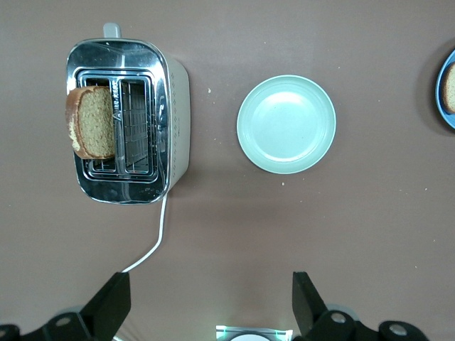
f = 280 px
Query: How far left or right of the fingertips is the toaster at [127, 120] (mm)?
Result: 147 mm left
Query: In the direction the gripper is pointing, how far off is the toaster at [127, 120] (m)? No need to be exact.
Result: 0.27 m
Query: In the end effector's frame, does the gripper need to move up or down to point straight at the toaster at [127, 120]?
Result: up
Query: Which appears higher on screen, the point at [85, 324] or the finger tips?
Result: the finger tips
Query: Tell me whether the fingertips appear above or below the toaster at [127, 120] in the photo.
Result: below
